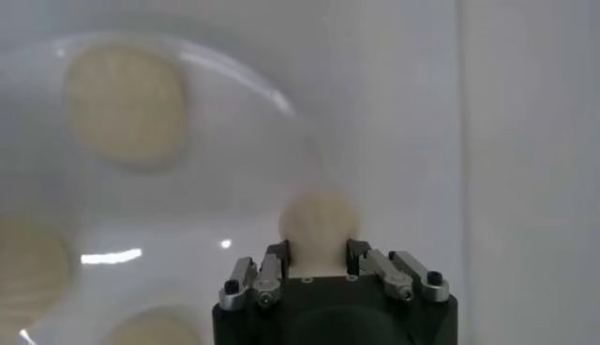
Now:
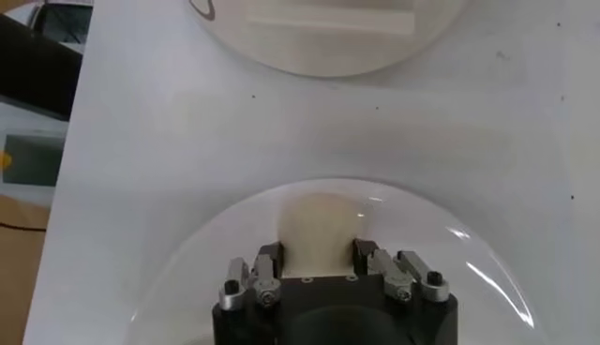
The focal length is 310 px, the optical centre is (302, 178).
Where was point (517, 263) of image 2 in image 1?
[324, 121]
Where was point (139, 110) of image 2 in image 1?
out of view
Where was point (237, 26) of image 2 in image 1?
out of view
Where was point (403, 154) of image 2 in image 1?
[221, 19]
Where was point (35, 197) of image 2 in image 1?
out of view
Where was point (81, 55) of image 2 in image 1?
out of view
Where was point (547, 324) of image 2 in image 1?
[346, 166]
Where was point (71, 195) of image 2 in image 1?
out of view
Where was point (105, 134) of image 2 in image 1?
out of view
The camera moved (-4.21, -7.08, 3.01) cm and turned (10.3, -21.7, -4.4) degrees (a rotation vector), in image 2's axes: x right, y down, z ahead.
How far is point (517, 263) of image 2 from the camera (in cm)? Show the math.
Same point in image 1: (324, 121)
Lens distortion: small
Without the rotation = (324, 121) rotated by (-10.3, 21.7, 4.4) degrees = (453, 182)
Shift in y = 182 - 263 = -81 px
Pixels from centre = 182 - 178 = 4 px
Depth = (focal length · move down - pixels from centre · move ahead) / shift = (310 · (-7.08) - 4 · 3.01) / (-81) = (-2194.8 - 12.04) / (-81) = -2206.84 / (-81) = 27.2 cm
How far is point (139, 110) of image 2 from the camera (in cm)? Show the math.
Same point in image 1: out of view, so can't triangulate
Depth ≈ 26.6 cm
